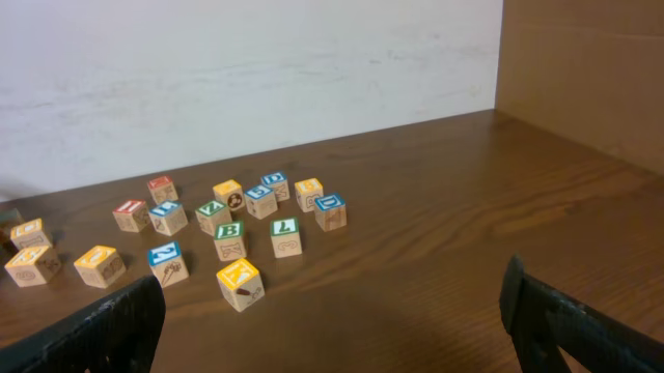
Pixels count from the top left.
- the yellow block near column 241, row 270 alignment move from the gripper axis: 82 mm left / 130 mm down.
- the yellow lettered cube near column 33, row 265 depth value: 347 mm.
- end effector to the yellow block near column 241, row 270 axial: 177 mm.
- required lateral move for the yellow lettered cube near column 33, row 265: Left.
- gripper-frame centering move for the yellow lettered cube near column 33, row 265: 309 mm left / 150 mm down.
